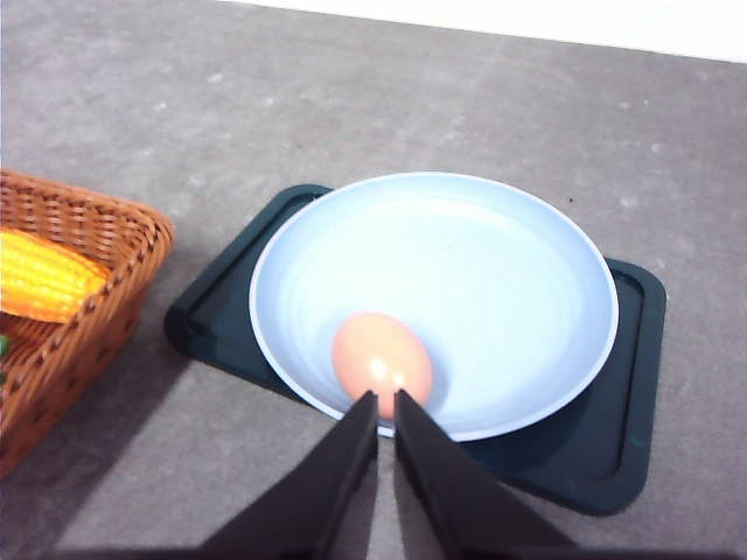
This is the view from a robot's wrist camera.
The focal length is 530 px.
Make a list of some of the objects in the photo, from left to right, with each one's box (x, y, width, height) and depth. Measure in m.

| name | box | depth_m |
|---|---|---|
| brown wicker basket | [0, 170, 173, 307] | 0.221 |
| yellow corn | [0, 228, 109, 95] | 0.278 |
| black tray | [165, 184, 500, 332] | 0.247 |
| light blue plate | [250, 173, 367, 268] | 0.305 |
| pink egg | [333, 313, 100, 106] | 0.241 |

